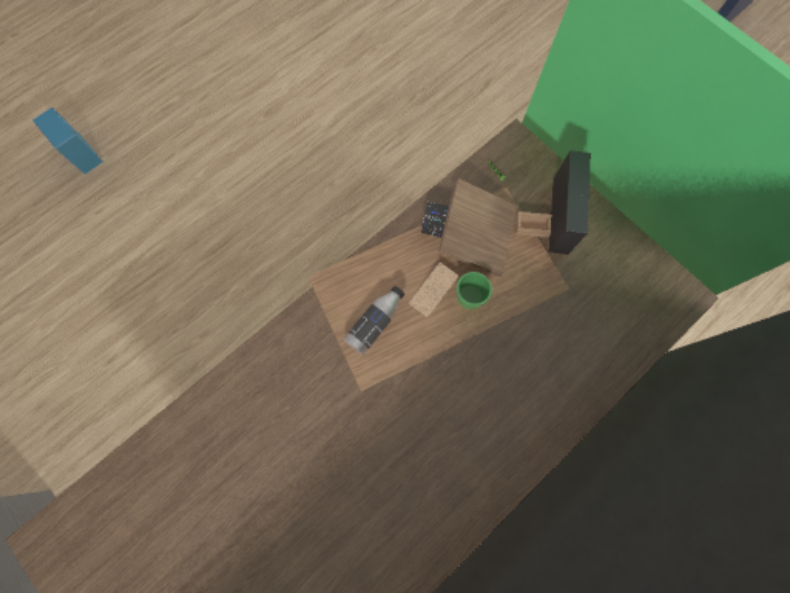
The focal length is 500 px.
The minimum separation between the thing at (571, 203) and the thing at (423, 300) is 21cm.
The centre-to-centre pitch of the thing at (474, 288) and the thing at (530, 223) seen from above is 22cm.
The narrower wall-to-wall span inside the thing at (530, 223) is 3cm.
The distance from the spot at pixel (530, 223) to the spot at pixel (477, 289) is 20cm.
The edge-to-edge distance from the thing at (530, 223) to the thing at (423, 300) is 17cm.
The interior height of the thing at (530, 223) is 2cm.
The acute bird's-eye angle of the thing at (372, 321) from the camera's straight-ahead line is 39 degrees.
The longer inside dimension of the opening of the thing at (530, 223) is 6cm.
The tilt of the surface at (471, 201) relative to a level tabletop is 23 degrees.
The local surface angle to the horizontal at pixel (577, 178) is 1 degree.
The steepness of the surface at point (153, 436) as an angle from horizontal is 0 degrees.
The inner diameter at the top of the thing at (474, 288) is 6cm.
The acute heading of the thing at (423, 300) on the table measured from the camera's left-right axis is 52 degrees.
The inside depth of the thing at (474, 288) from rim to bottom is 6cm.
